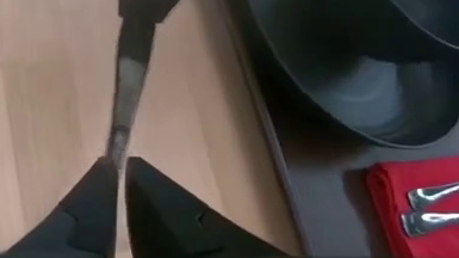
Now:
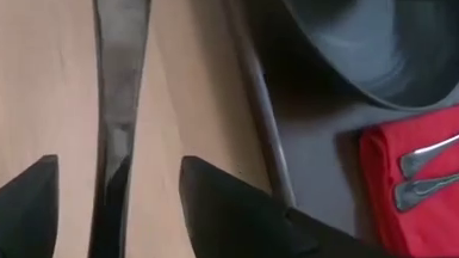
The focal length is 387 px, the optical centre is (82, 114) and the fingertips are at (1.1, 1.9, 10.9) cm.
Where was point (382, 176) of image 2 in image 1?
[387, 204]
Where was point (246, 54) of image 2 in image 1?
[257, 103]
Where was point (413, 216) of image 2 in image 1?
[423, 242]
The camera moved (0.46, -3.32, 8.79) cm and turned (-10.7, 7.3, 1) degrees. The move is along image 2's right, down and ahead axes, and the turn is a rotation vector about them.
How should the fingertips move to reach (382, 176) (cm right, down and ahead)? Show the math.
Same point in image 1: (387, 204)
Lens distortion: small
Corrected for the turn = (387, 204) rotated by (10.7, -7.3, -1) degrees = (309, 121)
Parallax in x = 309 - 382 = -73 px
Pixels from centre = 309 - 82 = 227 px
Depth = (focal length · move right - pixels from centre · move ahead) / parallax = (387 · 0.46 - 227 · 8.79) / (-73) = (178.02 - 1995.33) / (-73) = -1817.31 / (-73) = 24.9 cm
Right of the camera ≈ 19.5 cm
Down from the camera ≈ 4.0 cm
Offset = (right, down, depth) - fingertips = (19.5, 4.0, 24.9) - (1.1, 1.9, 10.9) = (18.4, 2.1, 14.0) cm
Would closing now pinch that exact spot? no
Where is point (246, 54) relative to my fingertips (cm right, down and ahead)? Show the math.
Same point in image 1: (257, 103)
Lens distortion: small
Corrected for the turn = (257, 103) rotated by (10.7, -7.3, -1) degrees = (203, 29)
Parallax in x = 203 - 246 = -43 px
Pixels from centre = 203 - 82 = 121 px
Depth = (focal length · move right - pixels from centre · move ahead) / parallax = (387 · 0.46 - 121 · 8.79) / (-43) = (178.02 - 1063.59) / (-43) = -885.57 / (-43) = 20.6 cm
Right of the camera = (x - centre x) · depth / focal length = (246 - 82) · 20.6 / 387 = 8.7 cm
Down from the camera = (y - centre y) · depth / focal length = (54 - 114) · 20.6 / 387 = -3.2 cm
Offset = (right, down, depth) - fingertips = (8.7, -3.2, 20.6) - (1.1, 1.9, 10.9) = (7.6, -5.1, 9.7) cm
Would closing now pinch that exact spot? no
